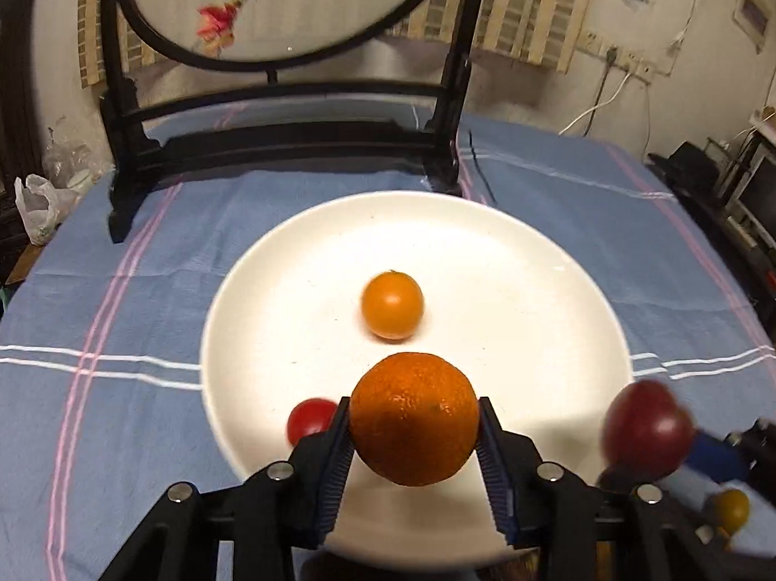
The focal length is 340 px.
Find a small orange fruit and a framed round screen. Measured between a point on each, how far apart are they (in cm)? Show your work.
Small orange fruit: at (392, 305), depth ~ 18.9 cm
Framed round screen: at (284, 141), depth ~ 28.5 cm
Gap in the image plane ~ 20.3 cm
Depth gap = 28.5 - 18.9 = 9.6 cm
Total distance = sqrt(gap in the image plane**2 + depth gap**2) = sqrt(20.3**2 + 9.6**2) = 22.5 cm
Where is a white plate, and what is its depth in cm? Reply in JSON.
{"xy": [559, 313], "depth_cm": 23.3}
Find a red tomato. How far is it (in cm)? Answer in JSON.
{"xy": [310, 421], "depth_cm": 14.3}
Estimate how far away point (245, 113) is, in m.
0.405
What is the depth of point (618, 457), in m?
0.102
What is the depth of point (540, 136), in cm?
49.2
